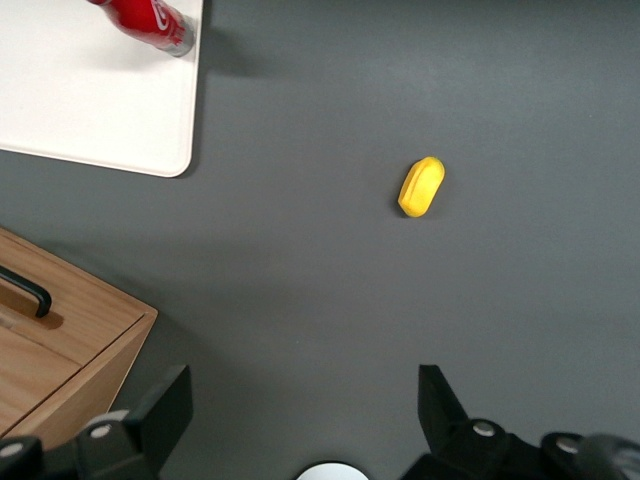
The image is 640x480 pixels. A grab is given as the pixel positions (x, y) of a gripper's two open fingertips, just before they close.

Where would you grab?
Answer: [[403, 215], [436, 156]]

